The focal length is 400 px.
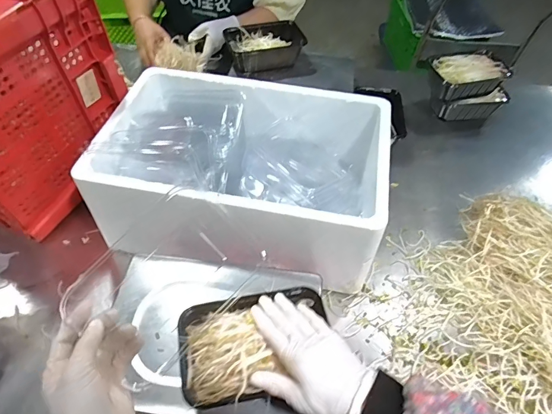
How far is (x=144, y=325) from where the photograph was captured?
0.551m

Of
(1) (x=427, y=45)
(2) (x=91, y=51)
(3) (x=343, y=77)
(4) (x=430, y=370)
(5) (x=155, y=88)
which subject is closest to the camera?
(4) (x=430, y=370)

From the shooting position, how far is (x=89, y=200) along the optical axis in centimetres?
66.9

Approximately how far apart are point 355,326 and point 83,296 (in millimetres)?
475

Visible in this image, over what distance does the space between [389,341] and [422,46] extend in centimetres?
167.6

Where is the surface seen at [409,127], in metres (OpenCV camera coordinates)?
(0.334, -0.200, 0.993)

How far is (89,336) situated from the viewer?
1.170 ft

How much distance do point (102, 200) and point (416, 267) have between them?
1.899 feet

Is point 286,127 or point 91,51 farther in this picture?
point 286,127

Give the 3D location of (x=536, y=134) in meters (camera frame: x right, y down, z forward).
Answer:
(0.654, -0.181, 0.994)

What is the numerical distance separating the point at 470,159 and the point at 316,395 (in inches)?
32.32

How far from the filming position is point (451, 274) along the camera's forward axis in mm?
725

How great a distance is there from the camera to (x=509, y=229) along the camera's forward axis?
2.391ft

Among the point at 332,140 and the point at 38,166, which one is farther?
the point at 332,140

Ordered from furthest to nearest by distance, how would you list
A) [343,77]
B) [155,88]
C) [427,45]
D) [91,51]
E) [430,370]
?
[427,45], [343,77], [155,88], [91,51], [430,370]

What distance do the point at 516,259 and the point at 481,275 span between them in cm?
6.6

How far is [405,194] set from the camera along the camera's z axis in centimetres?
86.3

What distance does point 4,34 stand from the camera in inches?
21.69

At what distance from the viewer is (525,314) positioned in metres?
0.662

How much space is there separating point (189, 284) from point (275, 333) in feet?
0.638

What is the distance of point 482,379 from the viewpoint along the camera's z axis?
1.993 feet

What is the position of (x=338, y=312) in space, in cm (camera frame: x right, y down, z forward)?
(10.7, 18.2, 67.9)

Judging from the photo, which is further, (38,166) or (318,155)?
(318,155)
